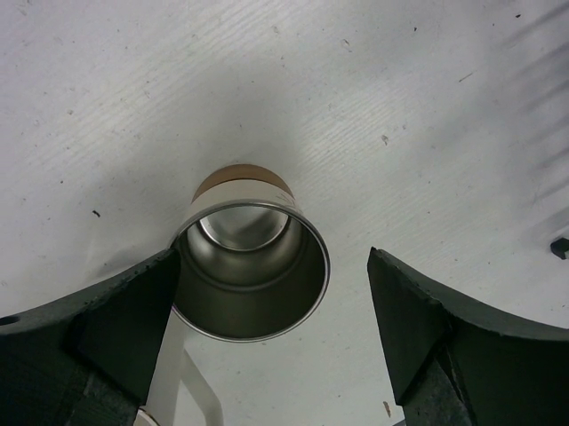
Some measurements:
Operator: What's the z-distance of the surface at (499, 362) from the camera in mm?
Robot: 59 mm
Operator: I want to know how far the surface at (299, 27) is from the camera. Measure in mm.
Robot: 195 mm
Operator: camera to the surface at (284, 93) distance pls
Measure in mm.
Robot: 209 mm
